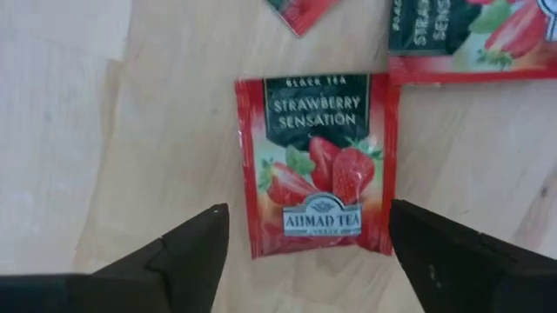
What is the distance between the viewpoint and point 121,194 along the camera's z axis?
0.12 meters

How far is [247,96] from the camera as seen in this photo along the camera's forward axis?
11.3cm

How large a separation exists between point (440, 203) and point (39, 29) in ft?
0.59

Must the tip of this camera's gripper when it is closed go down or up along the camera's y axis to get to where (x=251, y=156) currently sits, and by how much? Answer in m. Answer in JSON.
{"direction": "up", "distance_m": 0.020}

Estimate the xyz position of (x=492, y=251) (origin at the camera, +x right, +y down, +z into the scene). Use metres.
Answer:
(0.048, 0.021, 0.064)

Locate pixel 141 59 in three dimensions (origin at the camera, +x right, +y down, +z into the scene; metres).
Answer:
(-0.055, -0.039, 0.111)

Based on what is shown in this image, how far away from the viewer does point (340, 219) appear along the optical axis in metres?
0.12

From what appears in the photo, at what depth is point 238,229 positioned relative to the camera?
0.420 feet

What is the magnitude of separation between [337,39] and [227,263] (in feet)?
0.36

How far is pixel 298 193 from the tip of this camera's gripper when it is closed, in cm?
0.9

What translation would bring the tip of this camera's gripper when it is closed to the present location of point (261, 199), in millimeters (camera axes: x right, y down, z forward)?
(-18, -2, 8)

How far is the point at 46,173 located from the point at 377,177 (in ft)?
0.47

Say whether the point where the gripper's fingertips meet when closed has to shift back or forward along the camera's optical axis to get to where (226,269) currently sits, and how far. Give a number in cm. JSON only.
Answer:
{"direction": "forward", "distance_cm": 2.3}

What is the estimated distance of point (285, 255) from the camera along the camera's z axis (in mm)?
132

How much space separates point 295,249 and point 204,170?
5.1cm

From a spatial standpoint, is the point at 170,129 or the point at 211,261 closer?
the point at 211,261

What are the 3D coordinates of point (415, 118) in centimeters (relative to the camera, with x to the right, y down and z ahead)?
(5.6, -1.7, 11.7)

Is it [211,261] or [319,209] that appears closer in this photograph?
[211,261]

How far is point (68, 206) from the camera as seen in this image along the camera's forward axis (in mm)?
125

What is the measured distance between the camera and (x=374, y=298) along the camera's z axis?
13.8cm

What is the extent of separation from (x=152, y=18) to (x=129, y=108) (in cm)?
3.7

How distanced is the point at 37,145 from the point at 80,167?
0.76 inches

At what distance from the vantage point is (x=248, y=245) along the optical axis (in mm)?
130

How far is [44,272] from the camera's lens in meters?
0.13
